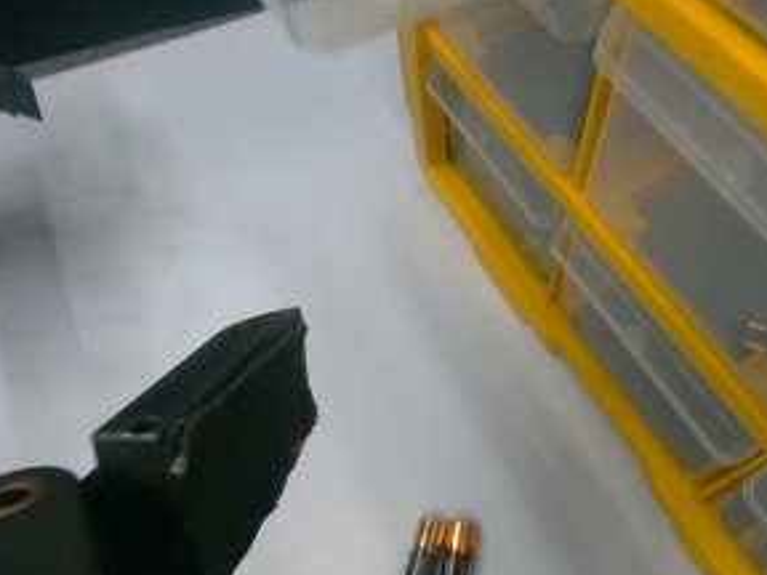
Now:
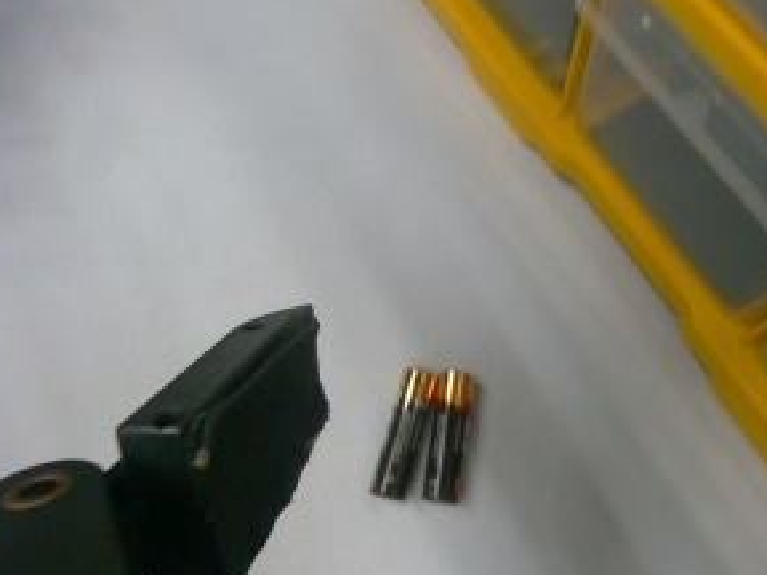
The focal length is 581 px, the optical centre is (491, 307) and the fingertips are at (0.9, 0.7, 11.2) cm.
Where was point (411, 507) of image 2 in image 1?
out of view
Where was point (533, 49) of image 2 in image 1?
[525, 246]
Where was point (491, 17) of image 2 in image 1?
[492, 216]
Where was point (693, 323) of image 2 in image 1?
[655, 482]
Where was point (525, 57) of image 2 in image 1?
[519, 252]
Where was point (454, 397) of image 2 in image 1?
[459, 545]
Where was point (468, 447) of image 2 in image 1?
out of view
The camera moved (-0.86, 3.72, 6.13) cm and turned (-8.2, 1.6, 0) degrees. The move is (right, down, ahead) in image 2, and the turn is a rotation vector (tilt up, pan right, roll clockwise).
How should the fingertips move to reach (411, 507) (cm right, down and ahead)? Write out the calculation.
Match in image 1: out of view, so can't triangulate
Depth ≈ 22.0 cm
Right of the camera = (x - centre x) · depth / focal length = (411 - 491) · 22.0 / 581 = -3.0 cm
Down from the camera = (y - centre y) · depth / focal length = (507 - 307) · 22.0 / 581 = 7.6 cm
From the fingertips = (right, down, depth) - fingertips = (-3.0, 7.6, 22.0) - (0.9, 0.7, 11.2) = (-3.9, 6.9, 10.8) cm
Is that point where the fingertips would close? no
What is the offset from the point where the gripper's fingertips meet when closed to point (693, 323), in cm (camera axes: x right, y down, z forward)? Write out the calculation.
Match in image 1: (655, 482)
Lens distortion: small
With the camera's turn undone = (655, 482) rotated by (8.2, -1.6, 0) degrees = (633, 394)
Parallax in y = 394 - 323 = 71 px
Pixels from centre = 394 - 307 = 87 px
Depth = (focal length · move down - pixels from centre · move ahead) / parallax = (581 · 3.72 - 87 · 6.13) / 71 = (2161.32 - 533.31) / 71 = 1628.01 / 71 = 22.9 cm
Right of the camera = (x - centre x) · depth / focal length = (693 - 491) · 22.9 / 581 = 8.0 cm
Down from the camera = (y - centre y) · depth / focal length = (323 - 307) · 22.9 / 581 = 0.6 cm
From the fingertips = (right, down, depth) - fingertips = (8.0, 0.6, 22.9) - (0.9, 0.7, 11.2) = (7.1, -0.1, 11.7) cm
Is that point where the fingertips would close? no
